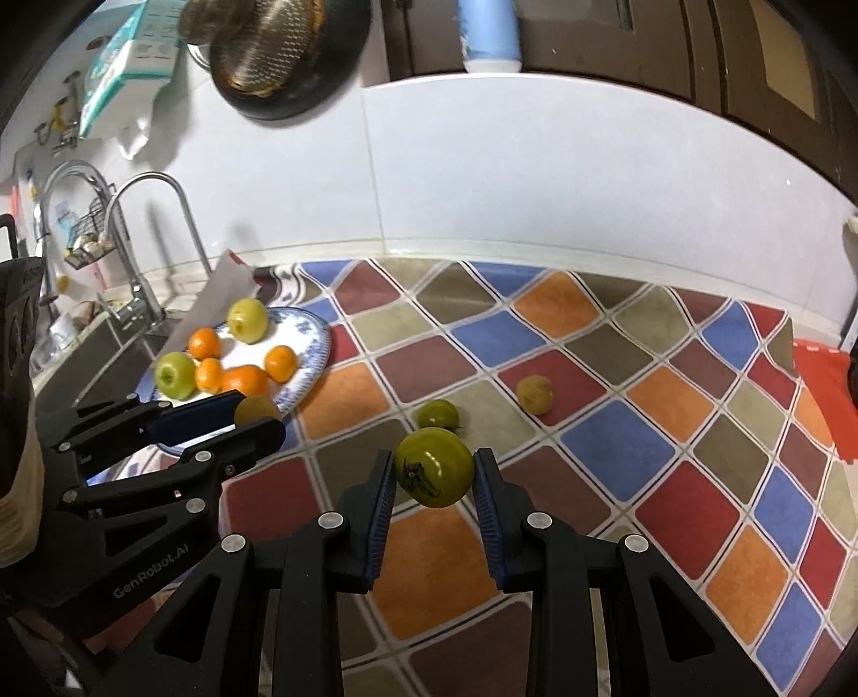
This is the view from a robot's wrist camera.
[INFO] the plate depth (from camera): 33 centimetres
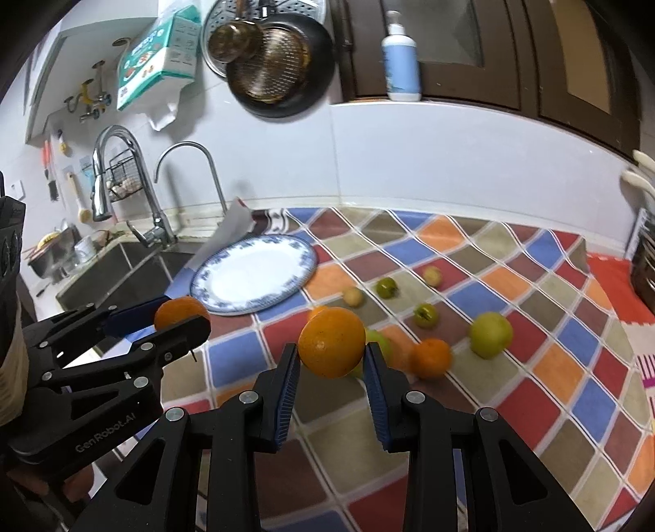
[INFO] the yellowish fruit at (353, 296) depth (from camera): 31 centimetres
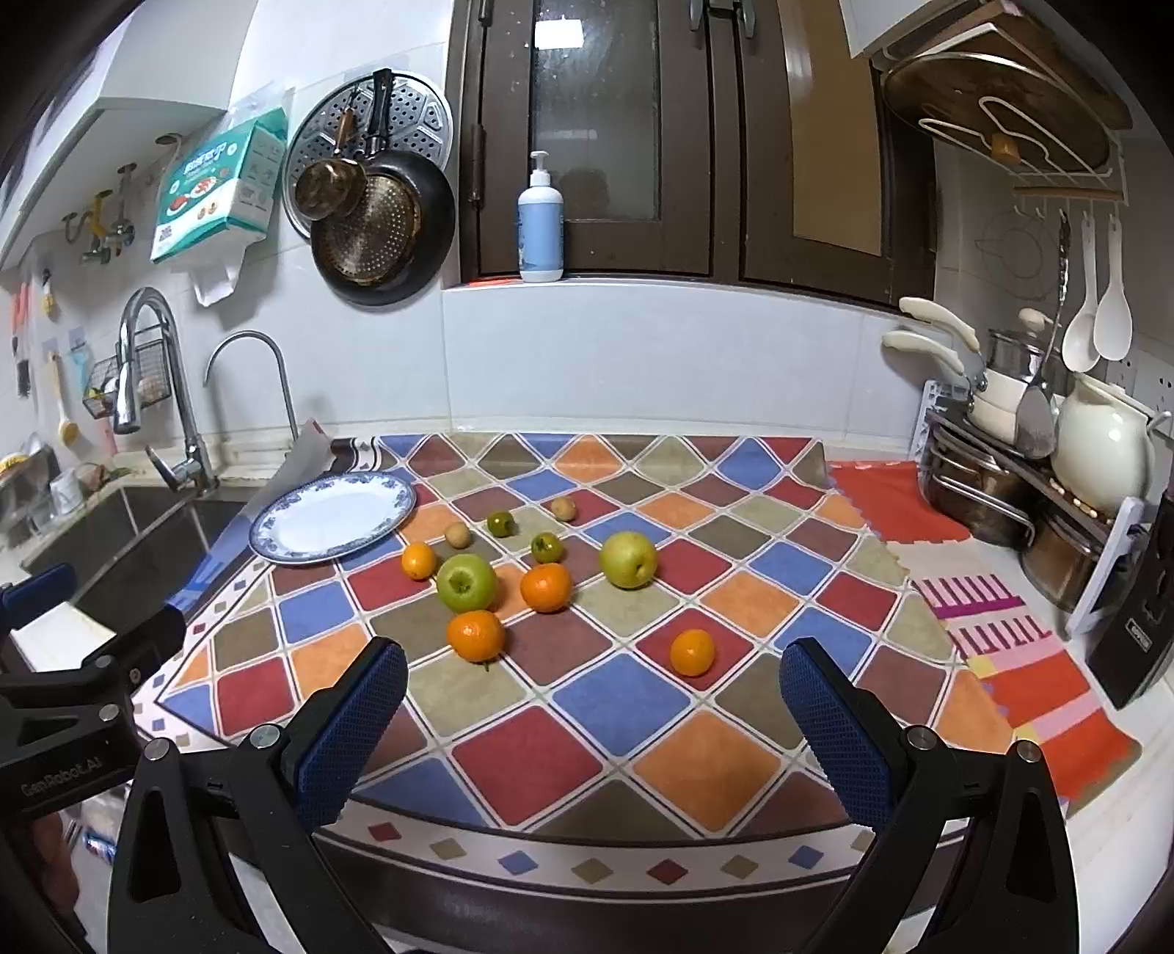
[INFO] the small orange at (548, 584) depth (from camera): 34 centimetres
